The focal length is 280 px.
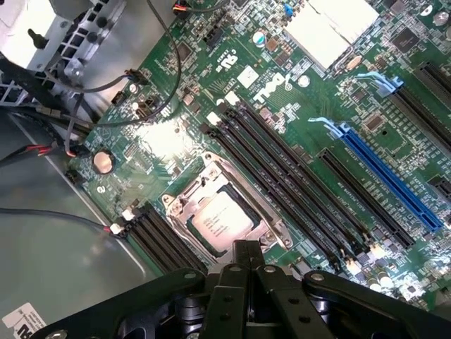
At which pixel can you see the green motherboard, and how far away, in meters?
(169, 141), 0.239 meters

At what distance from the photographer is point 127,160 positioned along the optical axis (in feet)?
0.835

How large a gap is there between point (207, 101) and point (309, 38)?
8.7cm

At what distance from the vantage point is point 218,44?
0.701 ft

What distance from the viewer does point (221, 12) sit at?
0.686ft

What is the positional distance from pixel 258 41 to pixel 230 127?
6.5 centimetres

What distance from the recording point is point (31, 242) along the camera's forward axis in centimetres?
20.3

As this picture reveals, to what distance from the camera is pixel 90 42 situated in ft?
0.848

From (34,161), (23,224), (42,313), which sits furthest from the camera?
(34,161)

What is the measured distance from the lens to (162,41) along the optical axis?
226mm

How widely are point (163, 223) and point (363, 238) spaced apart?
0.163m

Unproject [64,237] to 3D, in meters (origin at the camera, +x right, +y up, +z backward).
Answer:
(-0.132, -0.053, -0.226)

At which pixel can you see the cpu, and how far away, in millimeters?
(222, 215), 229 millimeters

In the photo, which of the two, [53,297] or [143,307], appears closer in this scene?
[143,307]

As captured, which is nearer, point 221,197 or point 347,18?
point 347,18

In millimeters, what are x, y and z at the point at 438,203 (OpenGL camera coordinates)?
(148, -21, -190)

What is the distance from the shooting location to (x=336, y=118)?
199mm

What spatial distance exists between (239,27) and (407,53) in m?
0.116

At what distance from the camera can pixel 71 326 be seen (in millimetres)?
73
